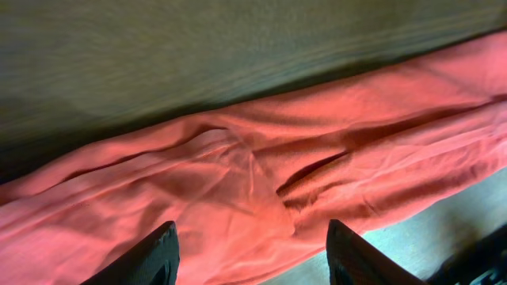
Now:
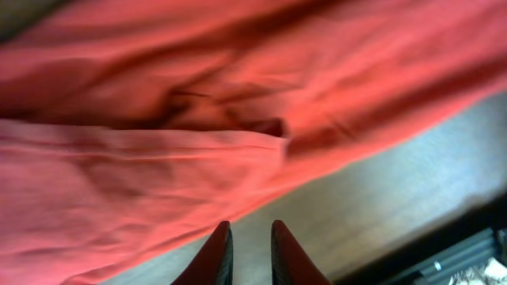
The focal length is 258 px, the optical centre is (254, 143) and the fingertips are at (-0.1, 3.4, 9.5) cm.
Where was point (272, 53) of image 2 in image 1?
[365, 155]
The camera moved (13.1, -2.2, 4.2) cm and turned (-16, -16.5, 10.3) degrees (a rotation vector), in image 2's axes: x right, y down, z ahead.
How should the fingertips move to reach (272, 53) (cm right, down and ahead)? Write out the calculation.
Match in image 1: (365, 155)
Lens distortion: small
Without the rotation = (365, 155) rotated by (16, 16.5, -10.3) degrees = (470, 43)
Disparity in x = 470 - 272 = 198 px
Pixels from centre = 470 - 254 = 216 px
Depth = (focal length * move right - pixels from centre * move ahead) / disparity = (258 * 13.1 - 216 * 4.2) / 198 = (3379.8 - 907.2) / 198 = 2472.6 / 198 = 12.5 cm
Right of the camera = (x - centre x) * depth / focal length = (272 - 254) * 12.5 / 258 = 0.9 cm
Down from the camera = (y - centre y) * depth / focal length = (53 - 143) * 12.5 / 258 = -4.4 cm
Offset = (right, down, depth) - fingertips = (0.9, -4.4, 12.5) - (-0.1, 3.4, 9.5) = (1.0, -7.8, 3.0) cm
Would closing now pinch that exact spot? no
